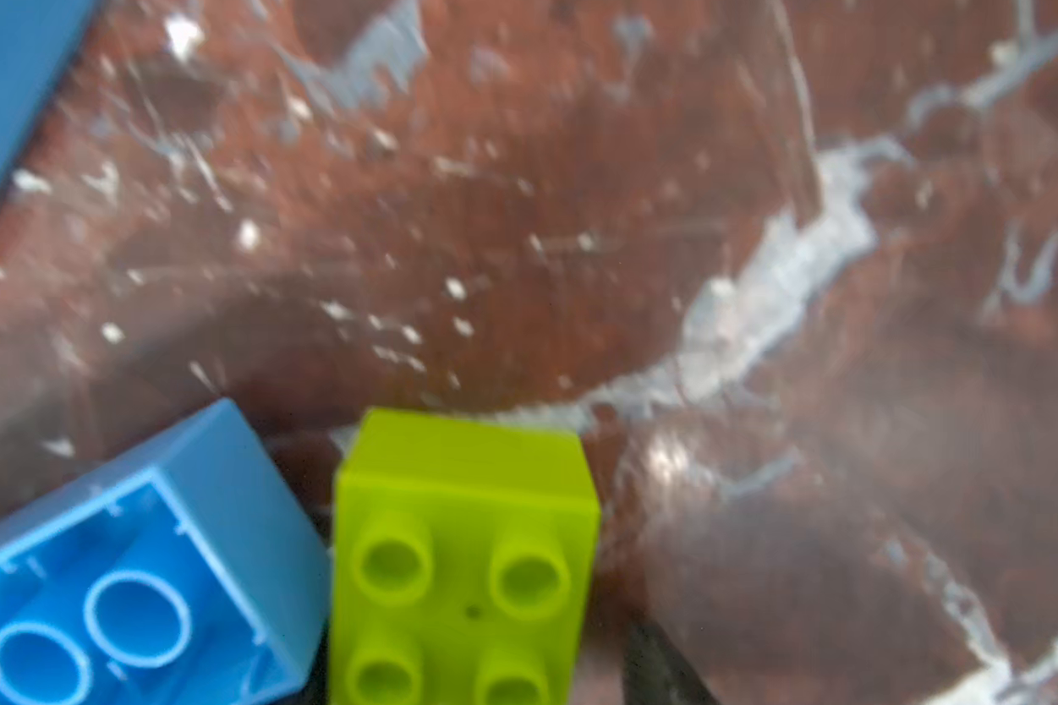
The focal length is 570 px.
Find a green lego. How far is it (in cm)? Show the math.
Pixel: (469, 512)
Endpoints: (333, 606), (578, 637)
Size in the image = sqrt((578 - 333)**2 + (637 - 606)**2) = 247 px
Physical size ~ 3.1 cm
Distance = focal length * physical size / size in the image = 570 * 3.1 / 247 = 7.2 cm
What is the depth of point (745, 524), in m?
0.090
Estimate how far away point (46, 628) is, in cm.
7.3
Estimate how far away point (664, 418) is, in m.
0.086
